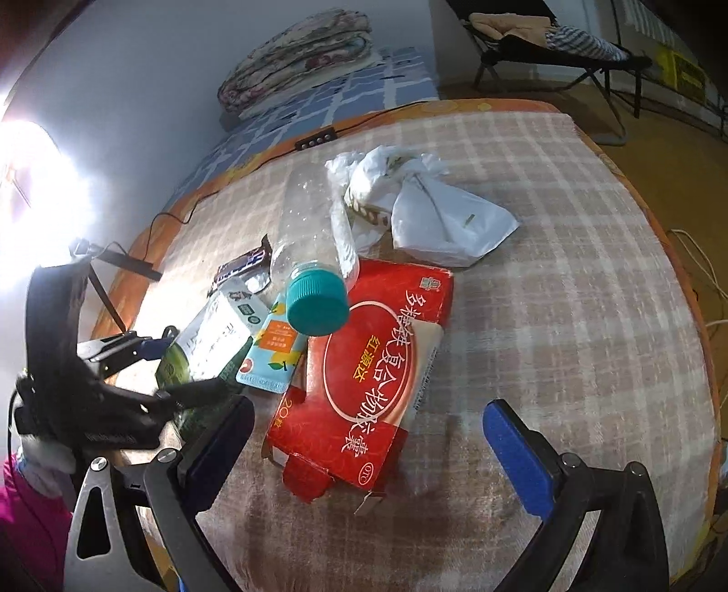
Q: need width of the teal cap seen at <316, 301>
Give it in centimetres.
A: Roughly 3.0 centimeters.
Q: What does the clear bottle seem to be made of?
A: It seems to be made of transparent plastic.
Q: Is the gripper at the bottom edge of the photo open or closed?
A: Open
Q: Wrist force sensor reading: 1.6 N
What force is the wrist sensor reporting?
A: The wrist sensor is reporting a force of 1.6 N.
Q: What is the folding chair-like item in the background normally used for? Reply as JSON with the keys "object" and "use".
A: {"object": "folding chair", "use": "sitting or reclining"}
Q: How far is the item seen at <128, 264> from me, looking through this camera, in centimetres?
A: Roughly 32.7 centimeters.
